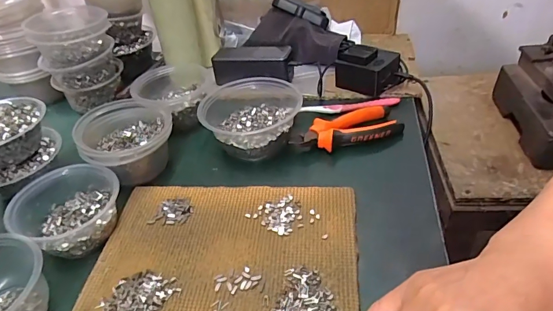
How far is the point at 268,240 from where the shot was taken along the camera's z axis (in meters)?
0.413

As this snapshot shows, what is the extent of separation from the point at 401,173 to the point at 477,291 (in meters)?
0.258

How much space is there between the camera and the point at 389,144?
534mm

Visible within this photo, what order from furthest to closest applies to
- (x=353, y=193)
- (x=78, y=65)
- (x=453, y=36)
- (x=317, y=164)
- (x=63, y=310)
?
1. (x=453, y=36)
2. (x=78, y=65)
3. (x=317, y=164)
4. (x=353, y=193)
5. (x=63, y=310)

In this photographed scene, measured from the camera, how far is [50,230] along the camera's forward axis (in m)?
0.446

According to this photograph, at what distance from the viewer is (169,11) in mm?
613

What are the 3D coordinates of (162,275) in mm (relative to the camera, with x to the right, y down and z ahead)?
(-113, 119, 388)

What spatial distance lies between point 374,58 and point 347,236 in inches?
12.11

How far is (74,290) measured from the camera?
0.399 meters

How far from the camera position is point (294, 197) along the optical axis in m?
0.452

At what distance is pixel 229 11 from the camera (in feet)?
2.643

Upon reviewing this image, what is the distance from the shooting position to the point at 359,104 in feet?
1.938

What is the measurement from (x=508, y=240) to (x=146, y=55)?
65.6 cm

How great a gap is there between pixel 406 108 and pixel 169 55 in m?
0.368

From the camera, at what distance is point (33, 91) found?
66.8 cm

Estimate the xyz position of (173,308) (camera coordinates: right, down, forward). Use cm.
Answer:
(-9.5, 14.1, 35.9)

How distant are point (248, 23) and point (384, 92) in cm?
35.8

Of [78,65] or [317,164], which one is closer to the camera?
[317,164]

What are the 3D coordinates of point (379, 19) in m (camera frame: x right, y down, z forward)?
(0.197, -0.259, 0.782)

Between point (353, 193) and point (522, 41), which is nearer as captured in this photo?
point (353, 193)

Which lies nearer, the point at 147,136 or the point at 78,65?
the point at 147,136

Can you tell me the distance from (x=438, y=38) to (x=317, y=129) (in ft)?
1.238

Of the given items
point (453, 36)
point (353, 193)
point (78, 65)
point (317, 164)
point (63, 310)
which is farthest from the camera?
point (453, 36)
